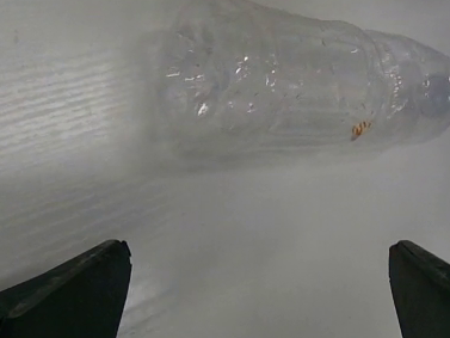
<question>Distance the end effector must still advance to draw level with the labelled bottle?</question>
<answer>Looks like 86 millimetres.</answer>
<question>How far to the left or right of where the gripper is pointing is the labelled bottle?</question>
<answer>I'd say 2 millimetres to the left.</answer>
